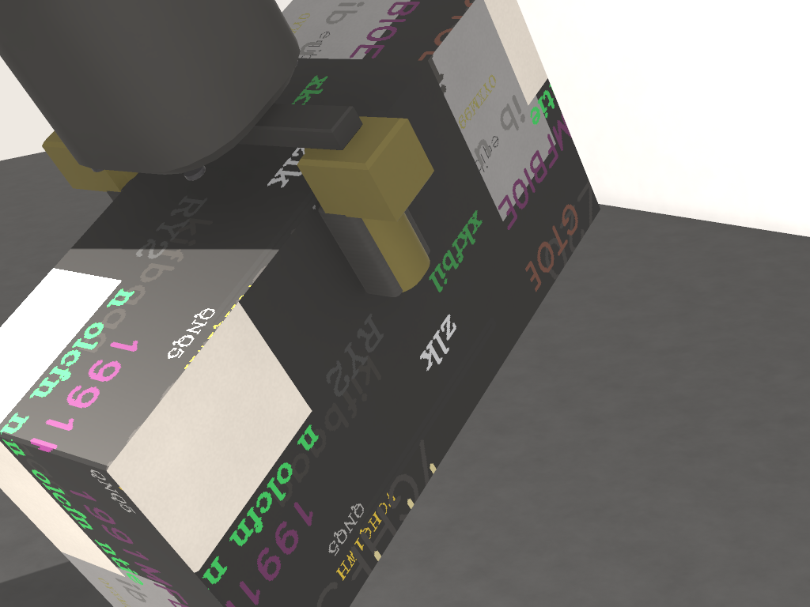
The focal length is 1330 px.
Which is nearest the camera out of the surface at column 157, row 112 and the surface at column 559, row 88?
The surface at column 157, row 112.
How much distance separates the camera from the surface at column 759, row 280?
289.0 cm.
Out of the surface at column 3, row 495 and the surface at column 161, row 554, which is closer in?
The surface at column 161, row 554.
